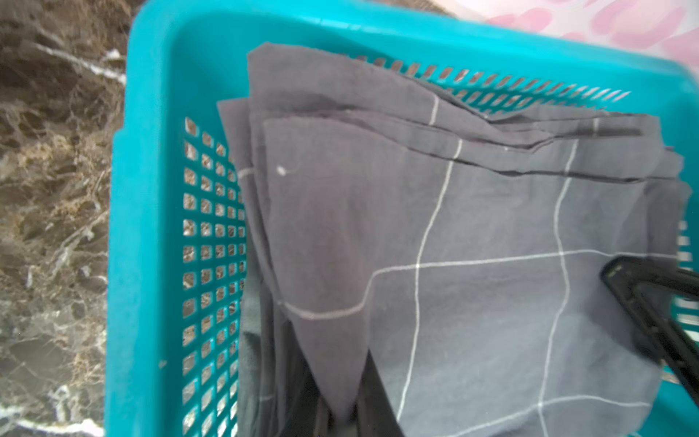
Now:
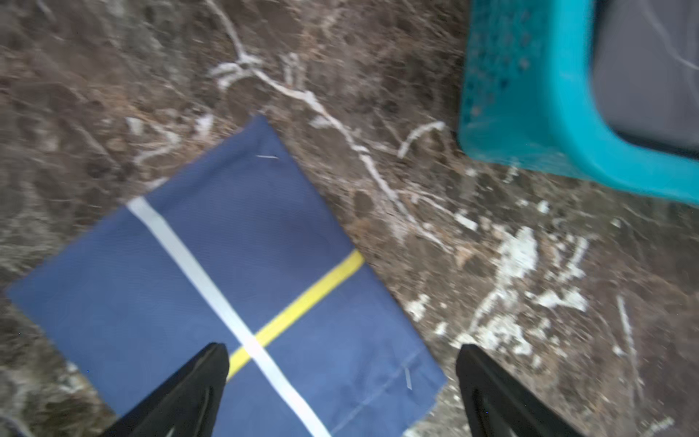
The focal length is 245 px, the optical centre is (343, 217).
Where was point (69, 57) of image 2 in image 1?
out of view
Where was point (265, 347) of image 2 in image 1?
out of view
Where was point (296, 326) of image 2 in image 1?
out of view
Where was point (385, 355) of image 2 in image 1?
out of view
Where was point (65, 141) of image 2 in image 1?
out of view
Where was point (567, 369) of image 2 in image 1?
out of view
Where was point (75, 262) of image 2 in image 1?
out of view
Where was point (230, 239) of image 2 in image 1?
out of view
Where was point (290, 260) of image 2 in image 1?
out of view
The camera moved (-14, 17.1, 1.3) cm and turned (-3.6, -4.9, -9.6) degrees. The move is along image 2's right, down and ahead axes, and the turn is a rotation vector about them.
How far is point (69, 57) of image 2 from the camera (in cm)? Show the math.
In image 1: out of view, so can't triangulate
Estimated depth: about 14.3 cm
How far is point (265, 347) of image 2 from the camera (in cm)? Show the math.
In image 1: out of view, so can't triangulate
Estimated depth: about 15.9 cm
